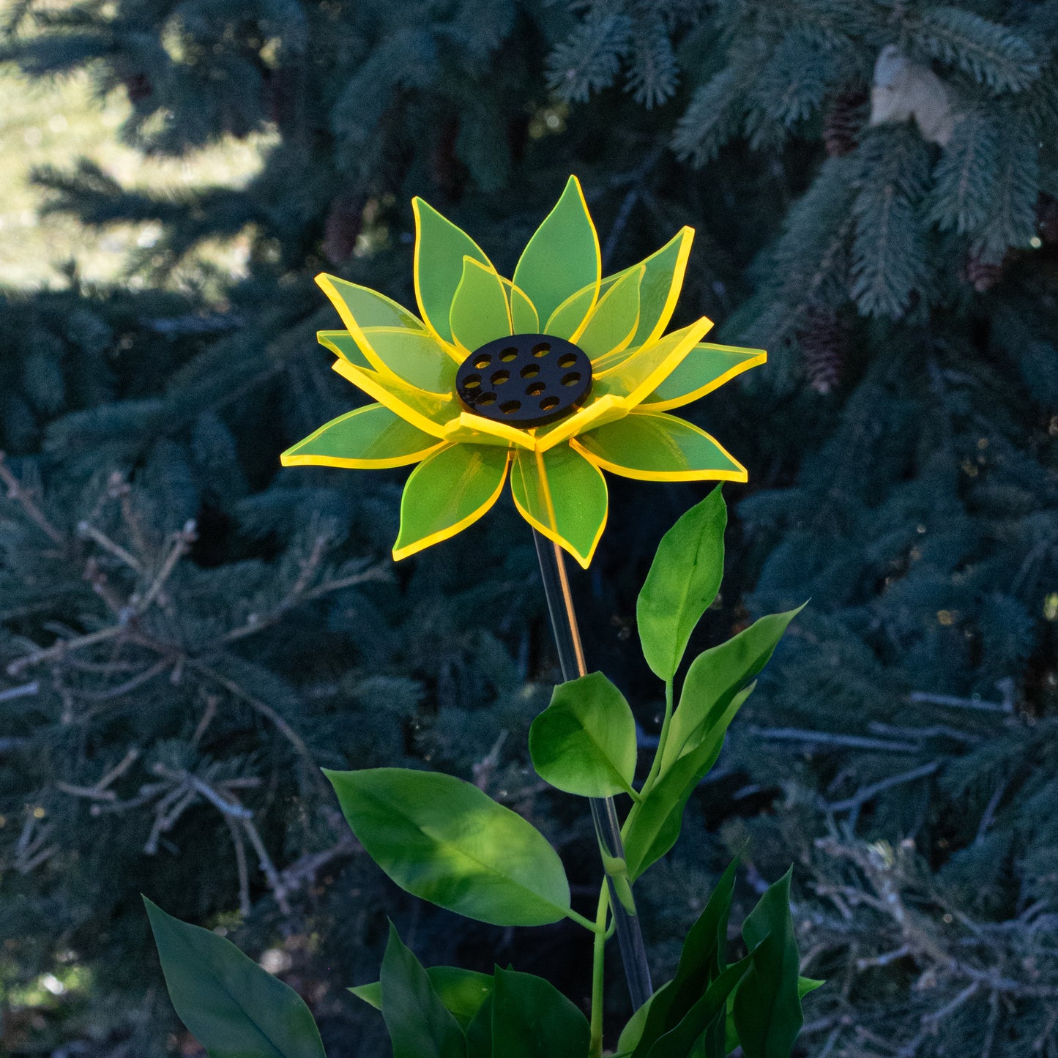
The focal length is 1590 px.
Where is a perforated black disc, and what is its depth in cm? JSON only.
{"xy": [525, 379], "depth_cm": 64.6}
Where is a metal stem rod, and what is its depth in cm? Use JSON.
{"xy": [601, 804], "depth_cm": 64.2}
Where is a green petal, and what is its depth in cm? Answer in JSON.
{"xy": [658, 449], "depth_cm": 64.2}
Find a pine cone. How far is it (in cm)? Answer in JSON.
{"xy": [823, 348], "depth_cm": 121.4}
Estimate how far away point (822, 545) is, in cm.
130.4
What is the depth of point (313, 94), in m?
1.497
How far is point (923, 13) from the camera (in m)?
1.083
